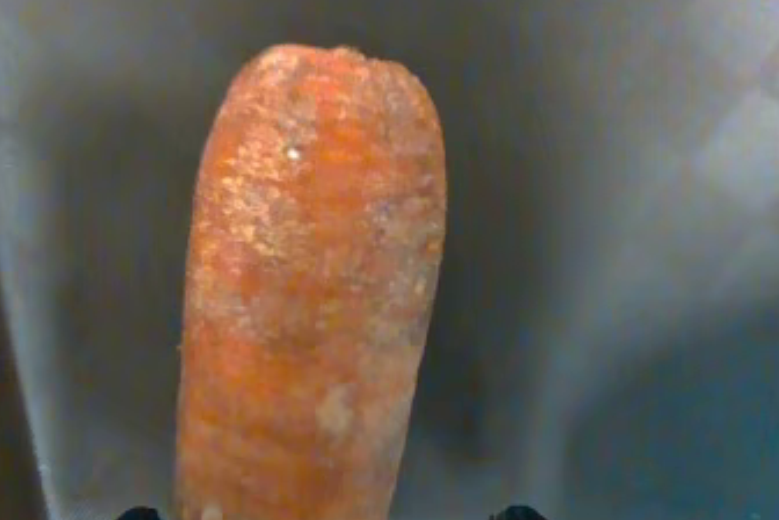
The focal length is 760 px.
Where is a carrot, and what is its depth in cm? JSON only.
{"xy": [318, 207], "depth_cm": 7.3}
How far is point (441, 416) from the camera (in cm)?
10.4
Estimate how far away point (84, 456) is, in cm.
10.7
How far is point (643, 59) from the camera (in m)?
0.10
